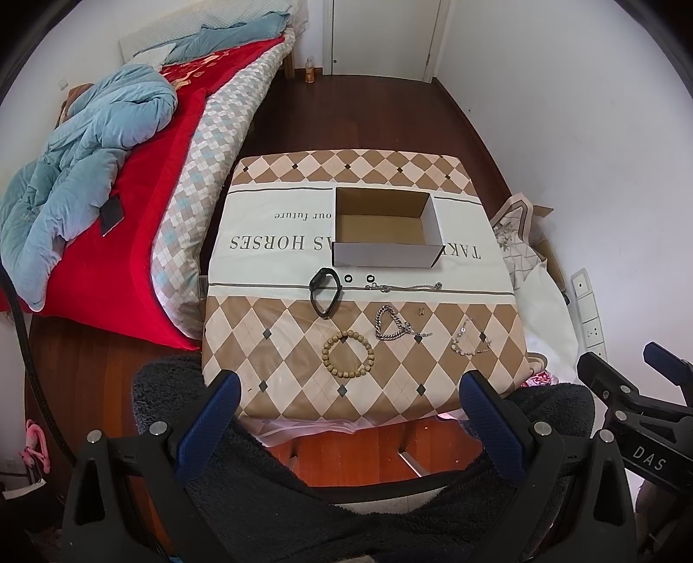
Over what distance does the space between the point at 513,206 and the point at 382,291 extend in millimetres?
631

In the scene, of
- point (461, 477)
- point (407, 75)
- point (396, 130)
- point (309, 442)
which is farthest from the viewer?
point (407, 75)

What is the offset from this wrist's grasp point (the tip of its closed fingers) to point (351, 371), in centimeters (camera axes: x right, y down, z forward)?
(0.6, 8.1, 25.6)

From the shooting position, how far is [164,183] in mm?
463

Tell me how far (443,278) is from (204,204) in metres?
0.54

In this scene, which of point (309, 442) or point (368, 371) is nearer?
point (368, 371)

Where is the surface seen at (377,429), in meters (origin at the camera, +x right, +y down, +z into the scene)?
(0.091, 0.418, 0.741)

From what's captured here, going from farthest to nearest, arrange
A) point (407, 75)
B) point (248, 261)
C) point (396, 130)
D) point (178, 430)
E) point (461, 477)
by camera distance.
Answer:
point (407, 75) → point (396, 130) → point (248, 261) → point (461, 477) → point (178, 430)

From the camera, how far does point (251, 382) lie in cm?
37.1

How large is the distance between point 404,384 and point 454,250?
10.54 inches

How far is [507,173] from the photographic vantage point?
1.07 metres

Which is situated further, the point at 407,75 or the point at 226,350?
the point at 407,75

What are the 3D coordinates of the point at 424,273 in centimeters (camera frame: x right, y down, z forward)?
(13.4, -3.6, 45.6)

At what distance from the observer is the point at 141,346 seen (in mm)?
797

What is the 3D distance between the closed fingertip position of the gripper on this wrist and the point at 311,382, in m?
0.27

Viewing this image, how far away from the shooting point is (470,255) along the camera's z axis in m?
0.48

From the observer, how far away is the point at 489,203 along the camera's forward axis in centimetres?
114.2

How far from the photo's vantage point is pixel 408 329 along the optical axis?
413 mm

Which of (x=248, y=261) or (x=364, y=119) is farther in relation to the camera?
(x=364, y=119)

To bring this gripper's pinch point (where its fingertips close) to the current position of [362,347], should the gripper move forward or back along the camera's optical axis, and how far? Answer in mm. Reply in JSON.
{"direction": "forward", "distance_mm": 271}

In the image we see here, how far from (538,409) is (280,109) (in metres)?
1.91

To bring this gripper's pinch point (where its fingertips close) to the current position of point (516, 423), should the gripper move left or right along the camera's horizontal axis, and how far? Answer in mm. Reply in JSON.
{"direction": "right", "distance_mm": 57}

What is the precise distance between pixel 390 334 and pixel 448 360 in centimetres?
10.7

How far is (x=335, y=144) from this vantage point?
1.24 metres

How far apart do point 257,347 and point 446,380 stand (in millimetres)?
302

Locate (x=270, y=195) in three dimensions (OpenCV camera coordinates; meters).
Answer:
(-0.163, -0.206, 0.512)

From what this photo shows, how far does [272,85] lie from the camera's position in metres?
1.56
